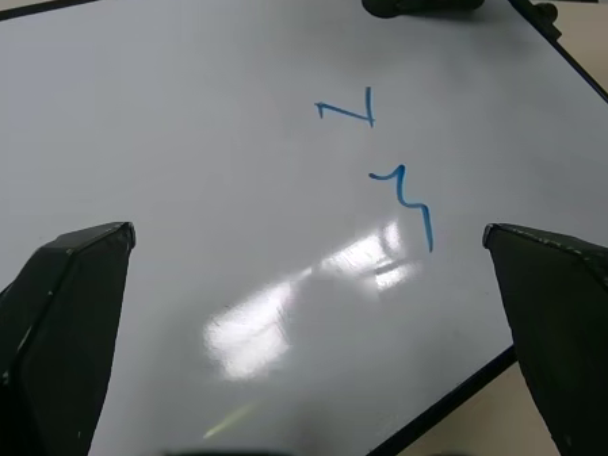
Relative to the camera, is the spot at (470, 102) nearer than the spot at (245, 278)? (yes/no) no
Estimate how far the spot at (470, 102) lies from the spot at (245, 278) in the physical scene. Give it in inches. 5.3
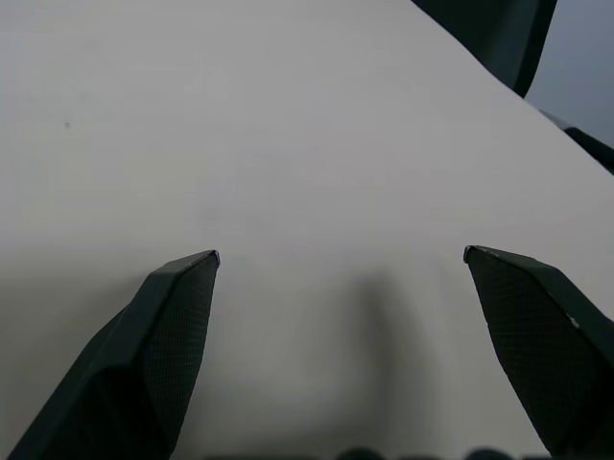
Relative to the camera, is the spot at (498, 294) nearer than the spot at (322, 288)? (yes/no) yes
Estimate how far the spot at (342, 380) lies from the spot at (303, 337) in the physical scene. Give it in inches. 0.6
